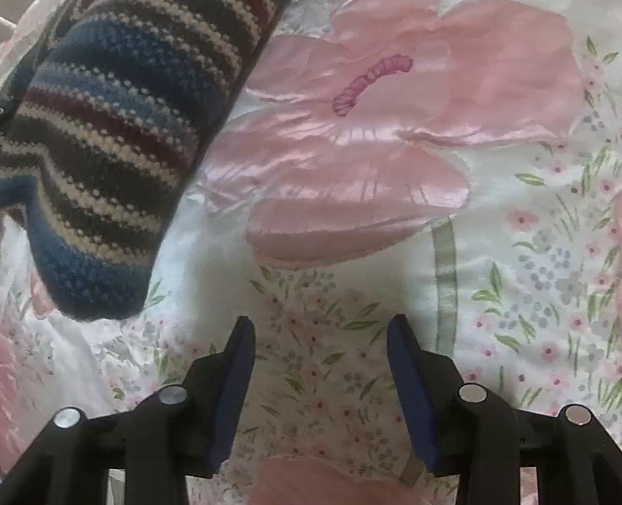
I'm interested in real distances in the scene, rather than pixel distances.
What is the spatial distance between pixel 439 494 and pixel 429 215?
97 mm

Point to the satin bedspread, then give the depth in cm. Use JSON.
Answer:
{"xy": [530, 181], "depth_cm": 11.0}

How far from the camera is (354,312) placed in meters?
0.129

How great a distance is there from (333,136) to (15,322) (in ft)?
0.979

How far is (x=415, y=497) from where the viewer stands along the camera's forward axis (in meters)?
0.101

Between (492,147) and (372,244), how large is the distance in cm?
5.7

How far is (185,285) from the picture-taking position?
161 millimetres

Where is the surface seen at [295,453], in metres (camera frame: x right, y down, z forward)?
(-0.006, 0.077, 0.127)

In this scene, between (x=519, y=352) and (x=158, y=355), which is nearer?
(x=519, y=352)

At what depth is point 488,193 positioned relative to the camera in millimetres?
117

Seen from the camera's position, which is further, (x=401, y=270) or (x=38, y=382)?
(x=38, y=382)

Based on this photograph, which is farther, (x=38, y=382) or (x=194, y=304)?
(x=38, y=382)

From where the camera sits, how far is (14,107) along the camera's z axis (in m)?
0.217

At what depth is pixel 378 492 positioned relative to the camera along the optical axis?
0.108 m

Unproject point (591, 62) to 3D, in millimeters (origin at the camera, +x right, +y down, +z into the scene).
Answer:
(112, -74, 101)

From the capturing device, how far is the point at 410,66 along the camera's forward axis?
0.465 feet

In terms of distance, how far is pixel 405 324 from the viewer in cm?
11.0

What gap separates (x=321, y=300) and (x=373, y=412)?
1.77 inches
